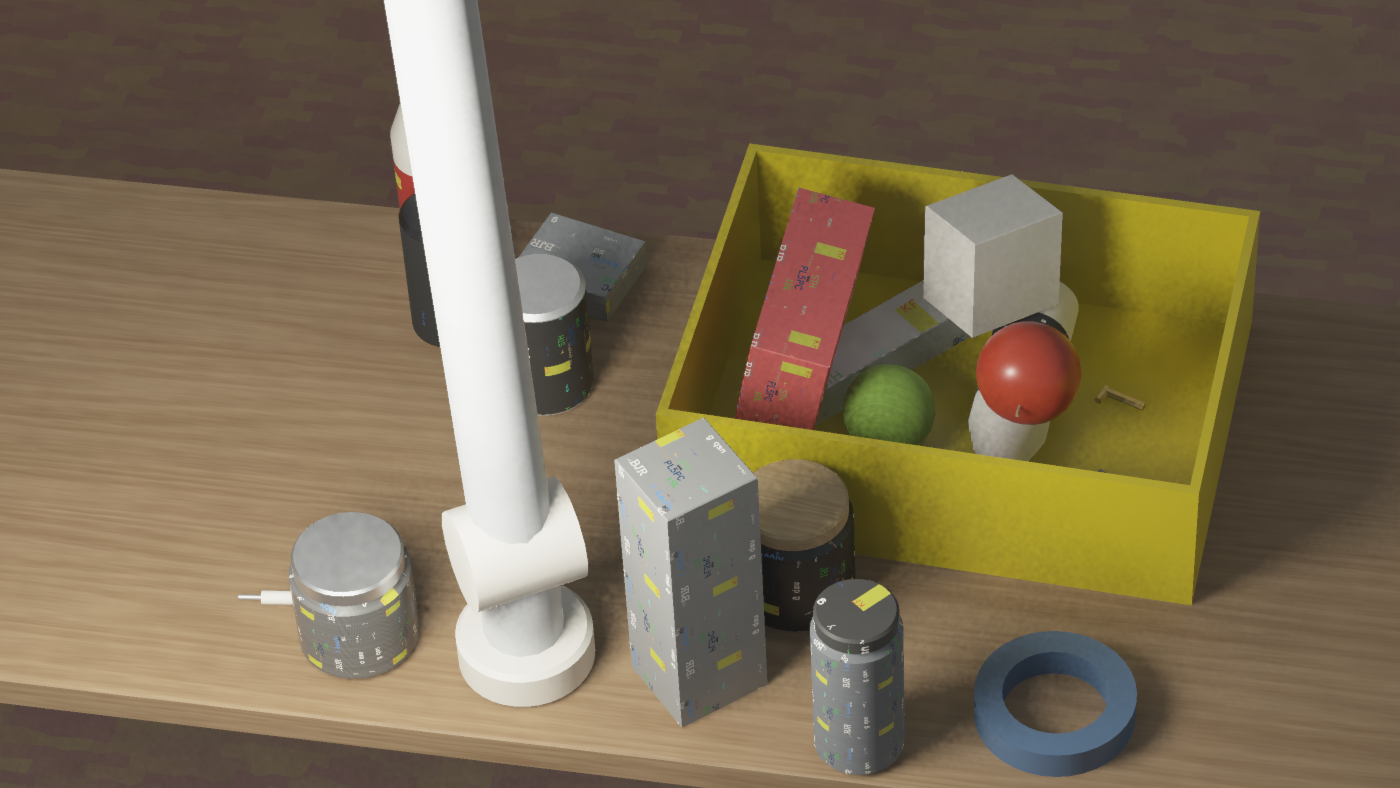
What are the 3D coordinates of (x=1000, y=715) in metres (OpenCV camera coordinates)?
(0.214, 0.229, 2.936)

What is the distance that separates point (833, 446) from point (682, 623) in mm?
197

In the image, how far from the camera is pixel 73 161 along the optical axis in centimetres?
467.2

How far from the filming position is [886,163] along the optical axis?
3203 mm

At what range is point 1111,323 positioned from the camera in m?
3.24

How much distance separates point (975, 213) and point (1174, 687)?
0.40m

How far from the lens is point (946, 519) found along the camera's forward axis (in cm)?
303.0

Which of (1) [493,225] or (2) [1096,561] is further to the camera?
(2) [1096,561]

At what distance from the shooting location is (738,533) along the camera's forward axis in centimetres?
286.5

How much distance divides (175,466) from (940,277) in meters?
0.60

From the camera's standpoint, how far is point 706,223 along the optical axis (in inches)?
179.38

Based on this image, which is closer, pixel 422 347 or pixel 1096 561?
pixel 1096 561

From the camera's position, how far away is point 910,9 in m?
4.79

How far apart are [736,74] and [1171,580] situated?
180.7cm

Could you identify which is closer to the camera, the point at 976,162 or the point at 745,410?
the point at 745,410

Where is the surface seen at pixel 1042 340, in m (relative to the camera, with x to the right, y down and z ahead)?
(0.252, -0.039, 3.037)

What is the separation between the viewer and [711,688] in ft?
9.71
